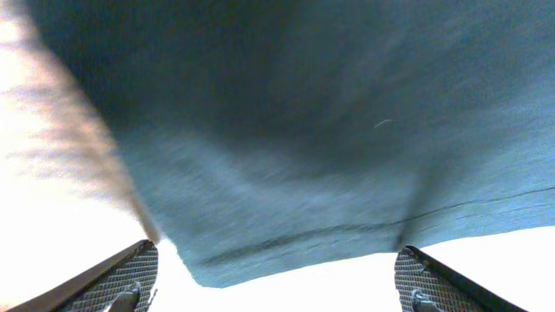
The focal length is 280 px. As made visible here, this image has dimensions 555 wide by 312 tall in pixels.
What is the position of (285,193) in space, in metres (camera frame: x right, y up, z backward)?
(0.002, -0.012, -0.090)

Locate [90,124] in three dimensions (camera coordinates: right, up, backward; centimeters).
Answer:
(-4.7, 0.8, -7.0)

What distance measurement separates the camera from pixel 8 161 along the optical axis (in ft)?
0.24

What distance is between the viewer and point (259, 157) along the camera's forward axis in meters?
0.08

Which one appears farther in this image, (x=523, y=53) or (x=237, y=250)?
(x=237, y=250)

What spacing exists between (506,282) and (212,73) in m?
0.17

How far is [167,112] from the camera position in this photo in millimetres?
70

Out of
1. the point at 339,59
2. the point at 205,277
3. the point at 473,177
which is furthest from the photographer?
the point at 205,277

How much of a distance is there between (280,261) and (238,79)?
0.249 feet

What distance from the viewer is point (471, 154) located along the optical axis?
8.7 centimetres

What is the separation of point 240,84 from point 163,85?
0.71 inches

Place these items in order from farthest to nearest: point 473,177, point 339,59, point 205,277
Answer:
point 205,277 → point 473,177 → point 339,59

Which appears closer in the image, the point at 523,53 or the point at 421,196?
the point at 523,53

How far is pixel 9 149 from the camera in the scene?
0.234 ft

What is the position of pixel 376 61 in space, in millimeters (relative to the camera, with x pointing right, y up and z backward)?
(23, 23, -67)

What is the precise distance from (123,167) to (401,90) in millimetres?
78

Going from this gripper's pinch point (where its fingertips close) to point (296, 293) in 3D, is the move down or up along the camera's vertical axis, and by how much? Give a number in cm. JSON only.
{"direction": "down", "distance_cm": 2.9}

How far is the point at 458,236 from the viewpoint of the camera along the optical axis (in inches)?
4.41

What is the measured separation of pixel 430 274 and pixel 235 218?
0.06m

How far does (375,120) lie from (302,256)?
0.207 ft

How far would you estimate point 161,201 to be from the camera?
0.09 meters

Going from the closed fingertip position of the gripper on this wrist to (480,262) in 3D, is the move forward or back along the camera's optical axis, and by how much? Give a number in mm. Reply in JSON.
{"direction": "forward", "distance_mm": 31}

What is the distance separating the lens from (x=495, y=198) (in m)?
0.10

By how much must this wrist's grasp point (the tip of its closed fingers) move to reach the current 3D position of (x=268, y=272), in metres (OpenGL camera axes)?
(-0.003, -0.014, -0.021)

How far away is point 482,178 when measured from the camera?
0.308ft

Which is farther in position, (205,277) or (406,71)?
(205,277)

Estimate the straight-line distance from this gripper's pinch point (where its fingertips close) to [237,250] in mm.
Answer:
18
